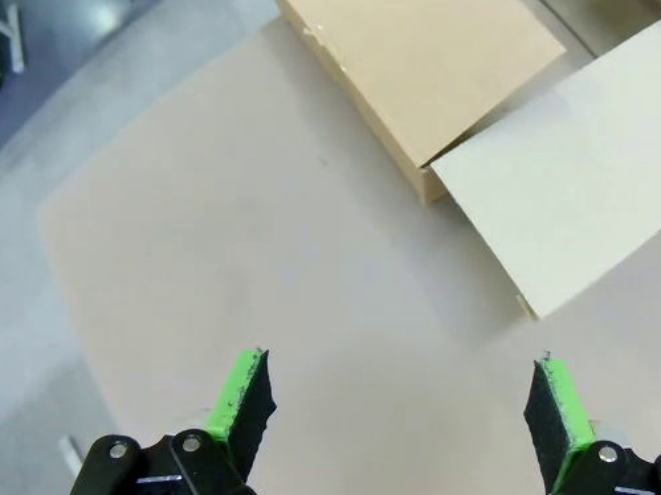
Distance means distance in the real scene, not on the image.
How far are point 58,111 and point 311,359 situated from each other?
1.626 metres

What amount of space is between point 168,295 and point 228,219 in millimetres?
95

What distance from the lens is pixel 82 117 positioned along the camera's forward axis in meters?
1.504

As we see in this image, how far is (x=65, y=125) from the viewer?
1520 mm

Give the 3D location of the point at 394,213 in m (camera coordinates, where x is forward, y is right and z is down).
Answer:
(0.416, 0.055, -0.030)

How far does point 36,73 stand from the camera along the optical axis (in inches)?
63.66

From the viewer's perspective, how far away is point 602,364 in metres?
0.357

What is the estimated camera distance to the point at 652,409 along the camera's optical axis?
33.9 centimetres

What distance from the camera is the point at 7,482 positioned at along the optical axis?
138.3 cm

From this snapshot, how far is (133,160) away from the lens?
48.4cm

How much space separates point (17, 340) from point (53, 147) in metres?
0.699

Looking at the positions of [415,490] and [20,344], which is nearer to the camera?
[415,490]

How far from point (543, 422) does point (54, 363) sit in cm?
164.9

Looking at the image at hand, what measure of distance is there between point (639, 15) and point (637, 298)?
30.4cm

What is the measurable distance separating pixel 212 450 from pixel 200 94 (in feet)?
1.473

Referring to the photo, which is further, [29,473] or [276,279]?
[29,473]

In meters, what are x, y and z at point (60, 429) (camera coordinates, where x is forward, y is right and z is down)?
(1.360, -0.927, 0.598)

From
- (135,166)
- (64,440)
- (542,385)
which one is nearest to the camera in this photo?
(542,385)

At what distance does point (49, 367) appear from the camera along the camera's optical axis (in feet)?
4.581

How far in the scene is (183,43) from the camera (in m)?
1.454

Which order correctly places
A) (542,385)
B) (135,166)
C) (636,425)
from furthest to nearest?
(135,166)
(636,425)
(542,385)

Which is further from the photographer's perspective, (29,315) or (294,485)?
(29,315)

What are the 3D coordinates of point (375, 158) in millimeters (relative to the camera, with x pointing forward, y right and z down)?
(428, 40, -82)
